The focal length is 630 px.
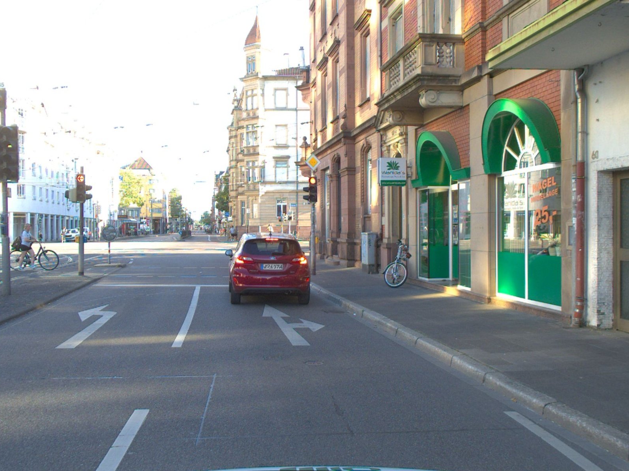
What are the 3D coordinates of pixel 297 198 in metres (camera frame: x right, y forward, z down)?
(-1.90, 71.53, -3.97)

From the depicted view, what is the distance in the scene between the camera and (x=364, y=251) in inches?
823

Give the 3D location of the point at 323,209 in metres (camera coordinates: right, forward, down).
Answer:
(0.42, 28.92, -1.12)

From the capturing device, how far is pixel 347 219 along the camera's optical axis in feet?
78.1

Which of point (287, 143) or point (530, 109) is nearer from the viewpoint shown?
point (530, 109)

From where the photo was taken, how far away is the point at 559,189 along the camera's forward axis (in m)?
10.4

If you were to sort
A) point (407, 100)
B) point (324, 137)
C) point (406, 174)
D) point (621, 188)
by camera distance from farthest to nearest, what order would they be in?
1. point (324, 137)
2. point (406, 174)
3. point (407, 100)
4. point (621, 188)

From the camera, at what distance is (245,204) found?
77.4m

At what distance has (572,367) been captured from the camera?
22.4 ft

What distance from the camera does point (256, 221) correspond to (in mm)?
71737

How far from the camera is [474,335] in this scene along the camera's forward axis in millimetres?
8849

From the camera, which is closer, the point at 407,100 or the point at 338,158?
the point at 407,100

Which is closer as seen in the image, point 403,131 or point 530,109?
point 530,109

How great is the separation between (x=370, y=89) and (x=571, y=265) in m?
12.8

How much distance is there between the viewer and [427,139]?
586 inches

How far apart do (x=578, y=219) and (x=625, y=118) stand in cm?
160

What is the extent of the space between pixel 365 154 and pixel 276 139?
49.7 metres

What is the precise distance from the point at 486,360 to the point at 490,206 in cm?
565

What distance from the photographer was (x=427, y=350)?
28.0 feet

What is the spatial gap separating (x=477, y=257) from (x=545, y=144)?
3.41 m

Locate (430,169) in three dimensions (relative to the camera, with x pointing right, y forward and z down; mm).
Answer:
(2865, 15774, -1550)

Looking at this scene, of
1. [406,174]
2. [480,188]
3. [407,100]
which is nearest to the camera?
[480,188]

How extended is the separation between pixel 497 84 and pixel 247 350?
24.0ft
